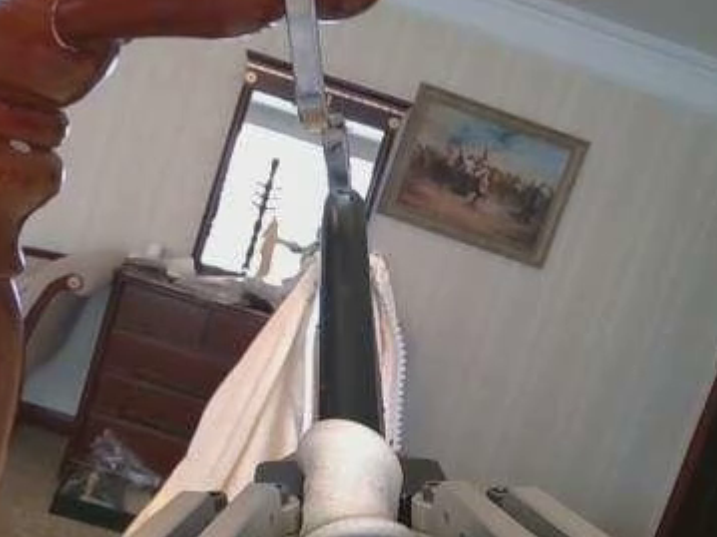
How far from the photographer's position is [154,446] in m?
3.066

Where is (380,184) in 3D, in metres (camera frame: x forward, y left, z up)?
(3.555, -0.094, 0.372)

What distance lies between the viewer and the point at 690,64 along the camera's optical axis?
144.51 inches

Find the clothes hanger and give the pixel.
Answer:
(346, 316)

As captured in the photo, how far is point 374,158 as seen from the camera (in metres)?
3.522

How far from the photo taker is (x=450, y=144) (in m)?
3.578

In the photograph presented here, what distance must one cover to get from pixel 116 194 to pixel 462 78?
1617 millimetres

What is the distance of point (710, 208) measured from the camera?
12.255 feet

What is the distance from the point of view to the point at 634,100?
365.9 cm

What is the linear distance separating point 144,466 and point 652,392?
92.66 inches

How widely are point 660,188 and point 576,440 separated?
1.229 metres

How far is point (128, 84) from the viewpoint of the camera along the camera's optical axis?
3.404 meters

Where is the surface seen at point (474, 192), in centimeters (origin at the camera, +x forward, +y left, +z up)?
(360.9, -51.7, 33.9)

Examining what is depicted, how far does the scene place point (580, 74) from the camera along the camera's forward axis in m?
3.621

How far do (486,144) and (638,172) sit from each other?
71.5cm
